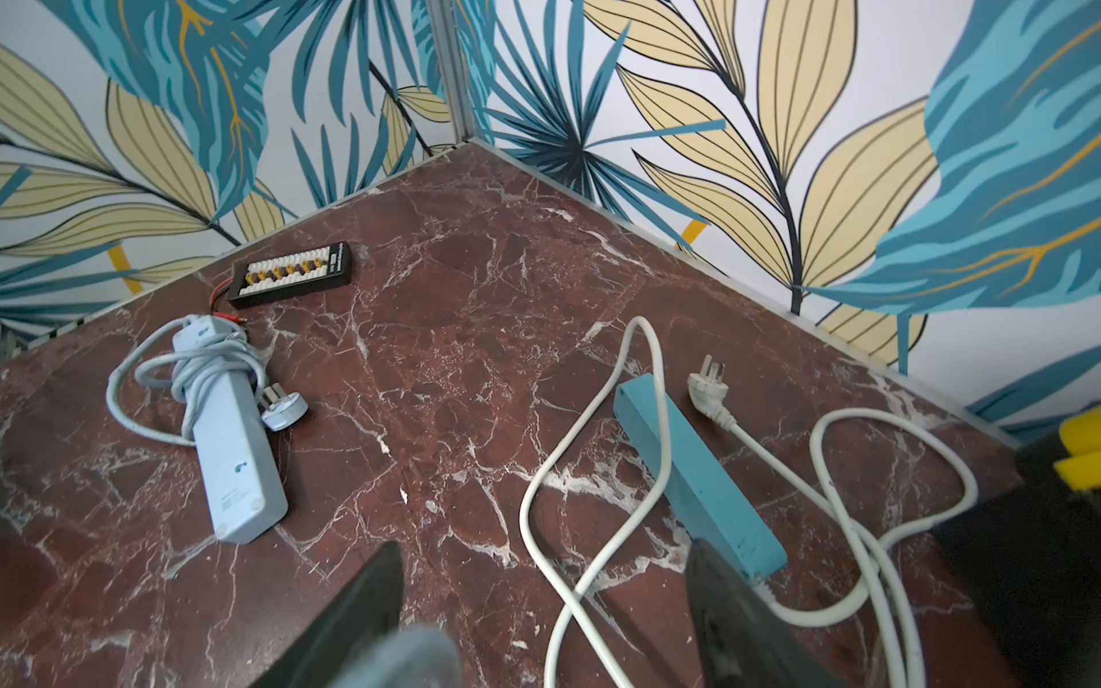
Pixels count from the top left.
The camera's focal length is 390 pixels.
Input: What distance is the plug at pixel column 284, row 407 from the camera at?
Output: about 36.7 centimeters
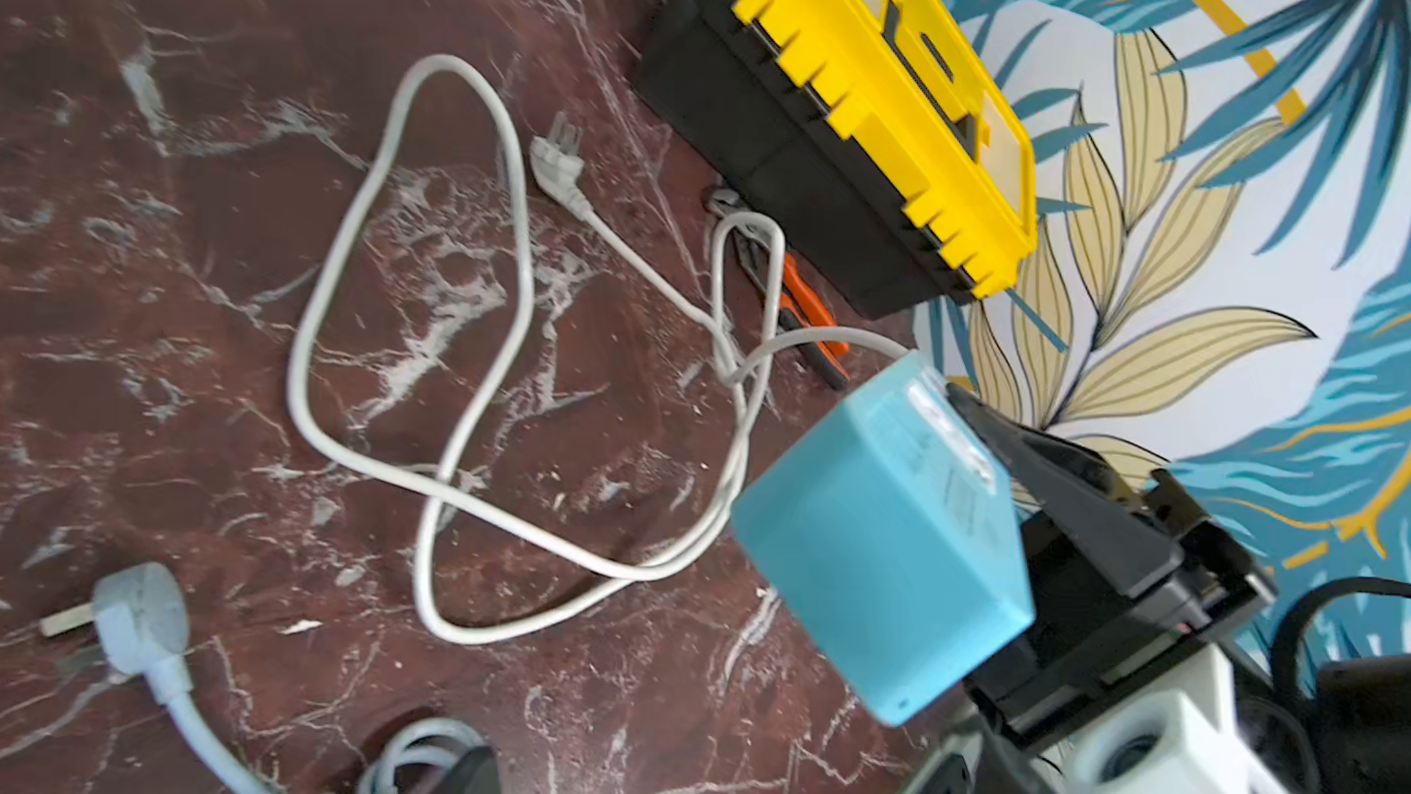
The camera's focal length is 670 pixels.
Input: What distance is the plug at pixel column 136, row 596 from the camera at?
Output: about 24.7 centimeters
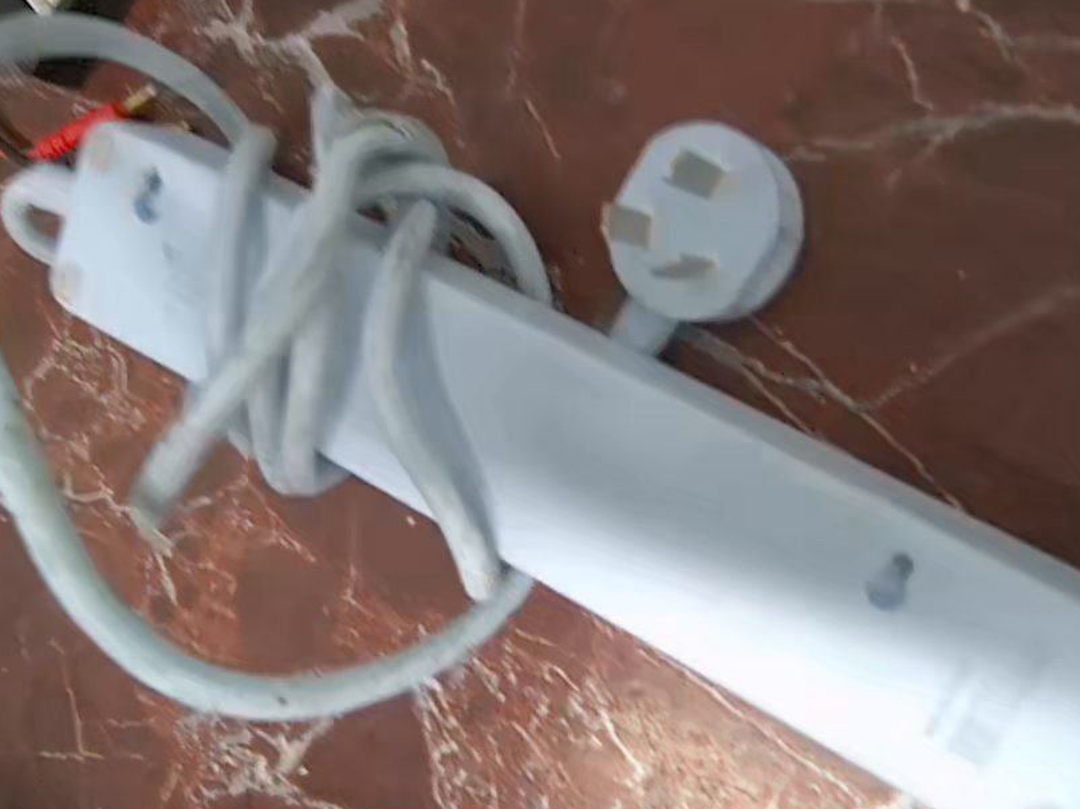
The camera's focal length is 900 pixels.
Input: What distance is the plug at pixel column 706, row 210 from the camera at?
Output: about 17.5 centimeters
